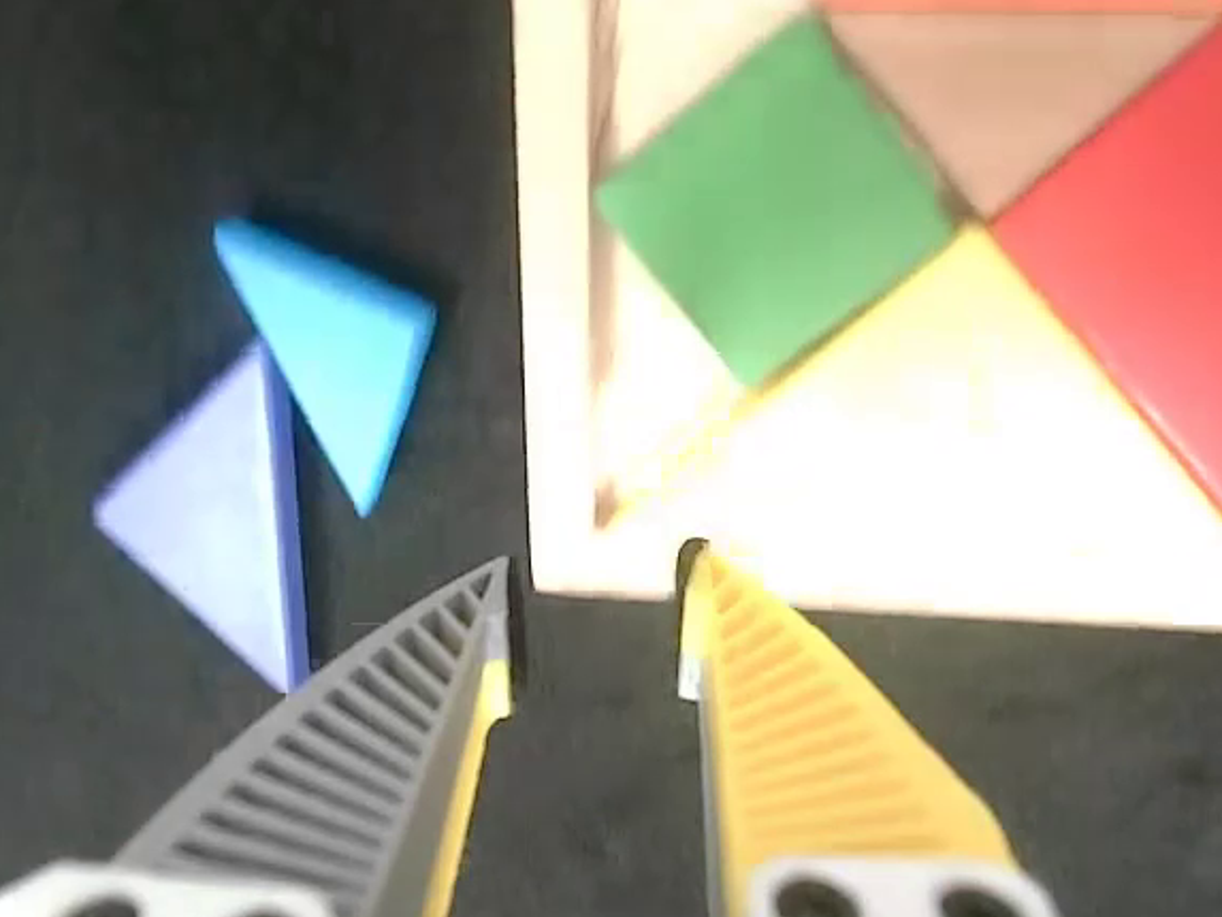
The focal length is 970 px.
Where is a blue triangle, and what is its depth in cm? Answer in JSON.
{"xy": [338, 338], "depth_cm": 14.6}
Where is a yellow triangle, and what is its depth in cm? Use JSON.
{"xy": [937, 457], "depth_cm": 14.6}
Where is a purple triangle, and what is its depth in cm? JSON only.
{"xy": [218, 508], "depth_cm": 16.2}
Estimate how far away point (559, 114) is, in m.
0.134
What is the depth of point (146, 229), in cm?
15.3
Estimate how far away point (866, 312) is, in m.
0.139
